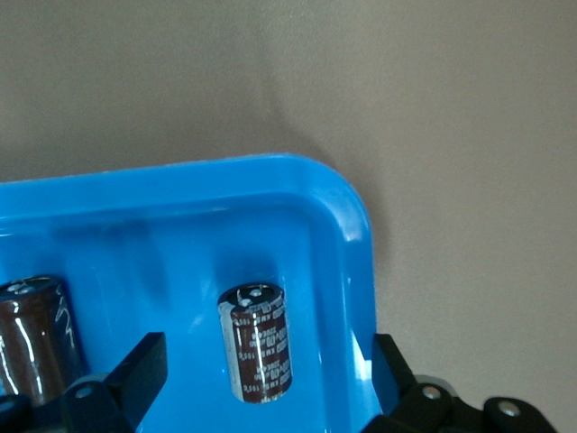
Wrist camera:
To grasp the upright brown capacitor, what opening width is needed in centimeters?
=> roughly 2.7 cm
i need the depth for the upright brown capacitor
Use centimeters.
=> roughly 14.6 cm
Tell me how long the upright brown capacitor is, end to end. Use centimeters.
=> roughly 5.3 cm
